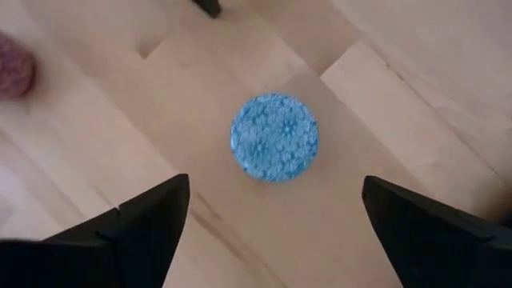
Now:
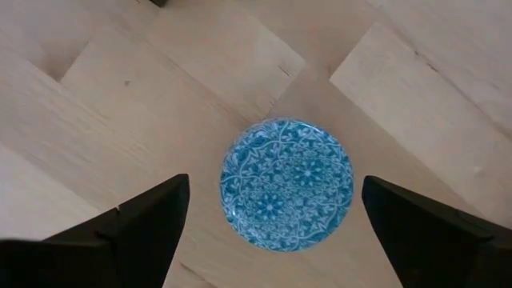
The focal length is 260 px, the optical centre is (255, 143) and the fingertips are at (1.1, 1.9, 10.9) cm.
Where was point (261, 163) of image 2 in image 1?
[258, 117]
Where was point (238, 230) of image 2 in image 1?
[237, 160]
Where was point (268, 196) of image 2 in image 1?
[259, 140]
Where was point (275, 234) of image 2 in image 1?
[260, 166]
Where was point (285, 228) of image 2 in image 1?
[268, 163]
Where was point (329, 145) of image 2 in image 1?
[303, 112]
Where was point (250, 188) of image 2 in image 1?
[248, 132]
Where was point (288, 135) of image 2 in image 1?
[277, 101]
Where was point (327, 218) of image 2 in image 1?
[297, 161]
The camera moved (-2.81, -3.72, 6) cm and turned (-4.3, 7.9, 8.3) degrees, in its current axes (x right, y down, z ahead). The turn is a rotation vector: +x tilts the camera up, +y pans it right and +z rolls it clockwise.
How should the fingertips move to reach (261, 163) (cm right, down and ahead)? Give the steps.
In image 1: (258, 117)
Lens distortion: small
With the camera's turn undone = (258, 117) rotated by (4.3, -7.9, -8.3) degrees = (217, 99)
Disparity in y = 99 - 163 = -64 px
Pixels from centre = 99 - 143 = -44 px
Depth = (focal length * move down - pixels from centre * move ahead) / disparity = (260 * (-3.72) - (-44) * 6) / (-64) = (-967.2 - (-264)) / (-64) = -703.2 / (-64) = 11.0 cm
Right of the camera = (x - centre x) * depth / focal length = (261 - 255) * 11.0 / 260 = 0.3 cm
Down from the camera = (y - centre y) * depth / focal length = (163 - 143) * 11.0 / 260 = 0.8 cm
From the fingertips = (right, down, depth) - fingertips = (0.3, 0.8, 11.0) - (1.1, 1.9, 10.9) = (-0.8, -1.1, 0.1) cm
Between the fingers? yes
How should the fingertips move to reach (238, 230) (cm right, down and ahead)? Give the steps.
In image 1: (237, 160)
Lens distortion: small
With the camera's turn undone = (237, 160) rotated by (4.3, -7.9, -8.3) degrees = (202, 146)
Disparity in y = 146 - 230 = -84 px
Pixels from centre = 146 - 143 = 3 px
Depth = (focal length * move down - pixels from centre * move ahead) / disparity = (260 * (-3.72) - 3 * 6) / (-84) = (-967.2 - 18) / (-84) = -985.2 / (-84) = 11.7 cm
Right of the camera = (x - centre x) * depth / focal length = (238 - 255) * 11.7 / 260 = -0.8 cm
Down from the camera = (y - centre y) * depth / focal length = (230 - 143) * 11.7 / 260 = 3.9 cm
From the fingertips = (right, down, depth) - fingertips = (-0.8, 3.9, 11.7) - (1.1, 1.9, 10.9) = (-1.9, 2.0, 0.8) cm
Between the fingers? no
